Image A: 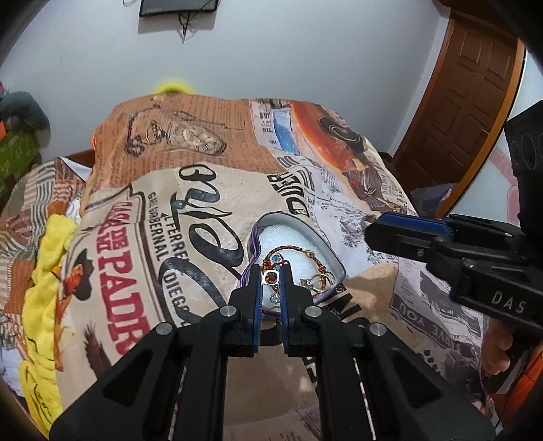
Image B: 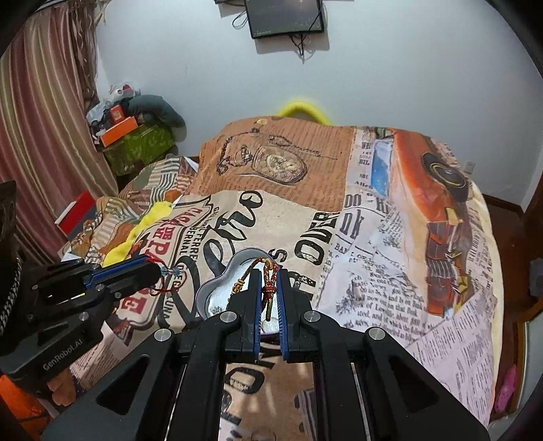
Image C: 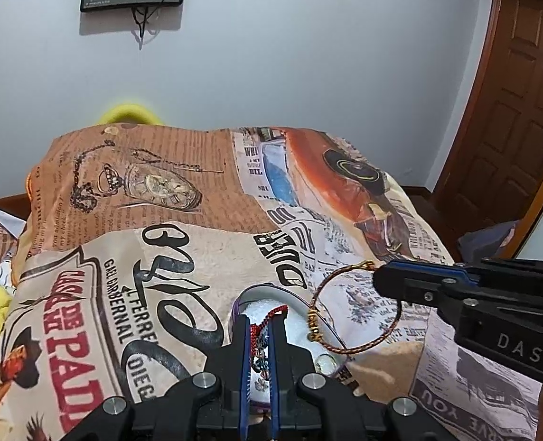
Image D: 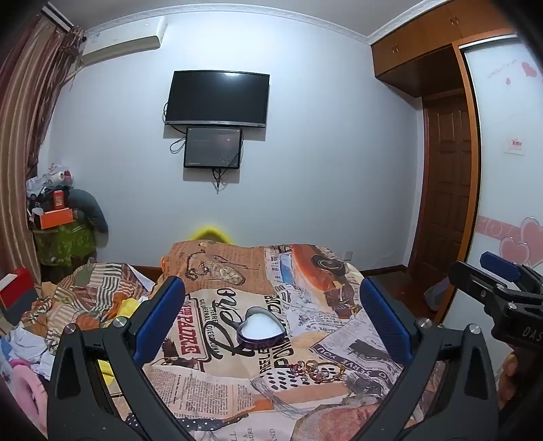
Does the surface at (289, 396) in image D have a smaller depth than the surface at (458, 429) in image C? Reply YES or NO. NO.
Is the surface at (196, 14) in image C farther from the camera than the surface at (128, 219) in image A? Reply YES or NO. YES.
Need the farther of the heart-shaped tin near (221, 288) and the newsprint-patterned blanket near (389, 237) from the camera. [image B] The newsprint-patterned blanket.
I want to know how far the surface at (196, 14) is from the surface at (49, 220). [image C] Approx. 104.4 cm.
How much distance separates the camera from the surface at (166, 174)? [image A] Approx. 27.8 cm.
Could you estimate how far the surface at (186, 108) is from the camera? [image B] Approx. 131.0 cm.
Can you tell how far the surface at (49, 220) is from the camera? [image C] Approx. 32.4 cm.
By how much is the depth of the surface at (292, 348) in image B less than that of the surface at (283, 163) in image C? 57.9 cm.
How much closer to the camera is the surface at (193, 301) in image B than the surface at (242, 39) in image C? 84.5 cm.
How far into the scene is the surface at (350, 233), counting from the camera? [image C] Approx. 47.2 cm.
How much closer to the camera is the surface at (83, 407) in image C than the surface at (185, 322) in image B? 8.4 cm.
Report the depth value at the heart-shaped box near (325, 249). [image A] Approx. 20.6 cm.
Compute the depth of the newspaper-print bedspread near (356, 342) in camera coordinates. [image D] Approx. 38.6 cm.
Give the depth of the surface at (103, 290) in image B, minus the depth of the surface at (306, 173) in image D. -149.8 cm.
